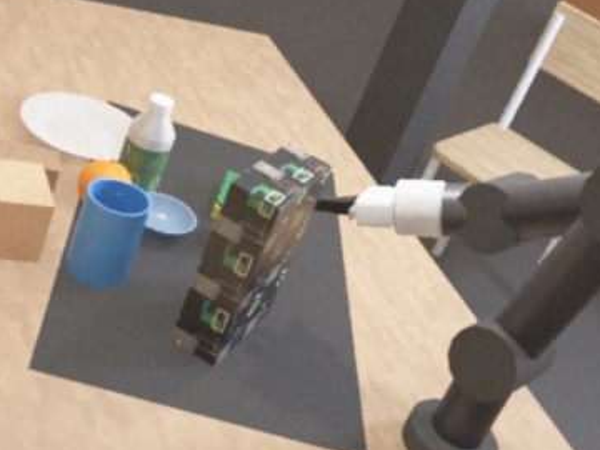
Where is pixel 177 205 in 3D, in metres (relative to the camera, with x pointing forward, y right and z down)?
(1.452, -0.166, -0.026)

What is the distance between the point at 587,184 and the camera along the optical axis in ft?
3.407

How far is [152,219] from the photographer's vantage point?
1.439 metres

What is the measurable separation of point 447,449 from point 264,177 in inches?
14.43

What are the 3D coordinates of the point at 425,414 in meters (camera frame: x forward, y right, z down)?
(1.244, 0.145, 0.219)

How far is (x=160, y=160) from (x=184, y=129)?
11.16 inches

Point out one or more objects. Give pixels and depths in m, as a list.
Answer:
- bottle [149, 144]: 1.406 m
- box [249, 250]: 1.156 m
- plate [77, 124]: 1.583 m

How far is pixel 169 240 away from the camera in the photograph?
1.417 metres

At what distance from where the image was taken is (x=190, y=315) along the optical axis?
121.6 cm

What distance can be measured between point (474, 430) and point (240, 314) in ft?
0.955

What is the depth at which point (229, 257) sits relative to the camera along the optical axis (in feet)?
3.836

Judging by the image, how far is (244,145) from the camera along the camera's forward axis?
5.687ft

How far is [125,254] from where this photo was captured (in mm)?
1264

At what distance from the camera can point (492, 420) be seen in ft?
3.938
